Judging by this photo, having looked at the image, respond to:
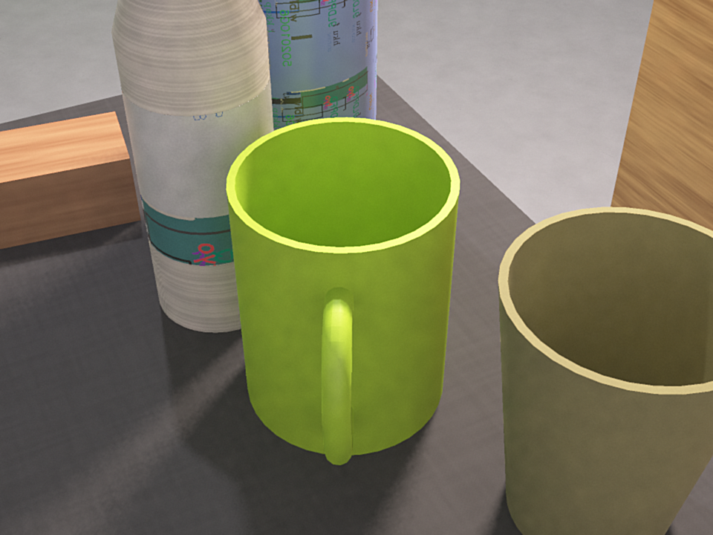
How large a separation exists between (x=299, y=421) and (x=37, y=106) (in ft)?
5.427

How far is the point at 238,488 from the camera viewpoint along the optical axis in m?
0.379

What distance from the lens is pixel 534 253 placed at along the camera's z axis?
0.331 metres

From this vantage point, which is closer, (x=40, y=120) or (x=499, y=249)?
(x=499, y=249)

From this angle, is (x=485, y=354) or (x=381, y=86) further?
(x=381, y=86)

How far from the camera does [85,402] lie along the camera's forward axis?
413 millimetres

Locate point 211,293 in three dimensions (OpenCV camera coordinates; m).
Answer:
(-0.064, 0.012, 0.430)

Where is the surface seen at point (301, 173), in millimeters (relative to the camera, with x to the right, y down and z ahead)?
(-22, -38, 396)

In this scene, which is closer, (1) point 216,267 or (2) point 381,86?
(1) point 216,267

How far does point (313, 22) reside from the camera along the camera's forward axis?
0.419 meters

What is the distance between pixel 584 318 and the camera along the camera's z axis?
1.180 ft

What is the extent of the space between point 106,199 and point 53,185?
1.09 inches

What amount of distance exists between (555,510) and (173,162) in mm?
196

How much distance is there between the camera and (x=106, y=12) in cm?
219.3

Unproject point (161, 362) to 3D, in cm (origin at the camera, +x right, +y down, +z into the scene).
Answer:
(-8.7, 4.2, 43.1)

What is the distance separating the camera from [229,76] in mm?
366

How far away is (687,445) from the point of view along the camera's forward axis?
0.293 metres

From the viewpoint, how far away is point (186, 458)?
390 mm

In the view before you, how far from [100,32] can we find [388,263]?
1.946 m

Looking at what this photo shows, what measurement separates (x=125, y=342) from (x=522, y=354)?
0.213 meters

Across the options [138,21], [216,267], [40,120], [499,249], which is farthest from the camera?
[40,120]

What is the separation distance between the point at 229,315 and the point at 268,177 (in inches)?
3.24

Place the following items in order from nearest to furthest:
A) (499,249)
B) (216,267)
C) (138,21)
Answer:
(138,21), (216,267), (499,249)
